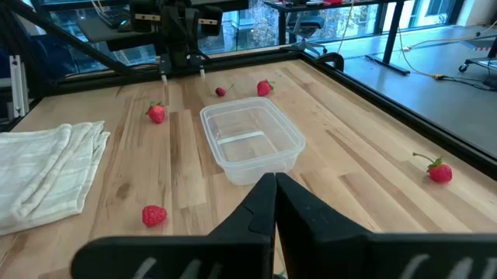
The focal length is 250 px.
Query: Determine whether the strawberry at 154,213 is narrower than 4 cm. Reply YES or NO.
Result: YES
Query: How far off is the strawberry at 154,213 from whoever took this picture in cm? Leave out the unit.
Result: 29.2
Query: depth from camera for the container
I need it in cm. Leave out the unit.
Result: 43.6
